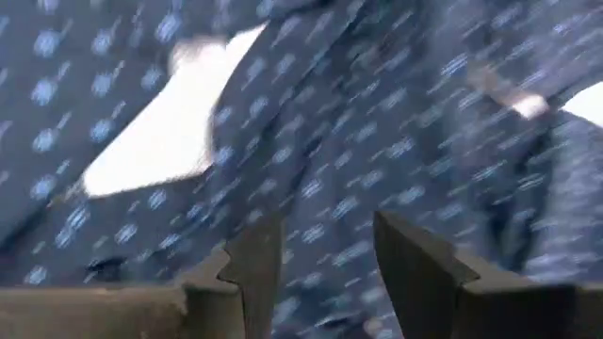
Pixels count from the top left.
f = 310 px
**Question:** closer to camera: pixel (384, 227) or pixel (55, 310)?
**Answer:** pixel (55, 310)

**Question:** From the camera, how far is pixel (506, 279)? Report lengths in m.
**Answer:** 0.060

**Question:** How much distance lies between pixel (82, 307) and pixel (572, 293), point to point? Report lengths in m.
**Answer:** 0.057

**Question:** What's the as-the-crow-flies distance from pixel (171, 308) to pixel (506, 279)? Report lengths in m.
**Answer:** 0.061

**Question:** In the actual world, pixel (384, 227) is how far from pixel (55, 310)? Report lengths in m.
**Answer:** 0.078

